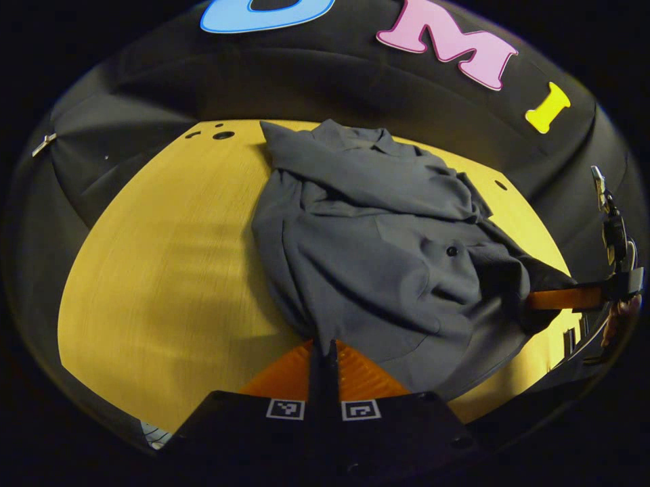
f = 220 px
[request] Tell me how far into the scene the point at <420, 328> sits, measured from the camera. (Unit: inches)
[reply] 7.0 in from the camera.
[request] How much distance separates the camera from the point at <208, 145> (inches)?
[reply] The camera is 15.2 in from the point at <208, 145>.
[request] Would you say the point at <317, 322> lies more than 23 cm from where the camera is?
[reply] No.
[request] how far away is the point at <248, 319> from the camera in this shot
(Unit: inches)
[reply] Close to 7.1 in.
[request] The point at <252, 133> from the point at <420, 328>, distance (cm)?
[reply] Roughly 53.6 cm.
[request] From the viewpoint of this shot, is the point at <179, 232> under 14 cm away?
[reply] No.
